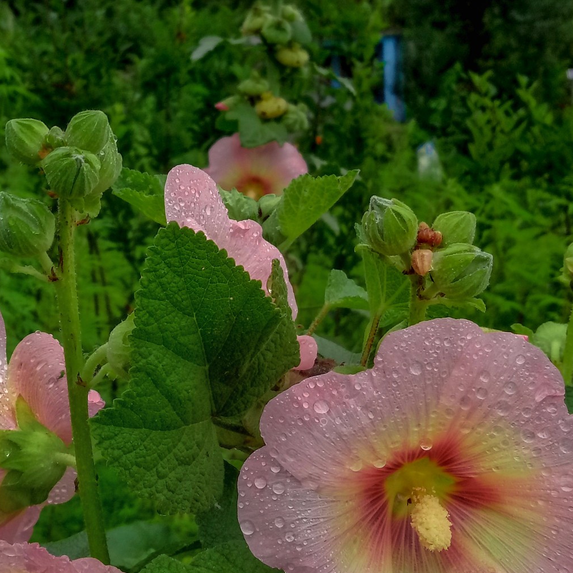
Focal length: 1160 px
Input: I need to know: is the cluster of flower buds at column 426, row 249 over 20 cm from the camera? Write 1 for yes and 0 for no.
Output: 1
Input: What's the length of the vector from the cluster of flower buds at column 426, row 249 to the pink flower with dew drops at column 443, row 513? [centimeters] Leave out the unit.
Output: 7.3
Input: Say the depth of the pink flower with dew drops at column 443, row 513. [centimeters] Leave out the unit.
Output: 29.3
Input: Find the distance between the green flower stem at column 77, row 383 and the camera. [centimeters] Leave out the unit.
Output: 31.3
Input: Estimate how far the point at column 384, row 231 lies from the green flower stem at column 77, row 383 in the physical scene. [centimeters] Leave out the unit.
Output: 9.3
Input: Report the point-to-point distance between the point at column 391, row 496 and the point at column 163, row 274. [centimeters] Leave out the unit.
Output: 8.8
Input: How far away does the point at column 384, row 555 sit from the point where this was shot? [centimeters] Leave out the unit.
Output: 30.0
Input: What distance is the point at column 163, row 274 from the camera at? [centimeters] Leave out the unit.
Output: 28.2
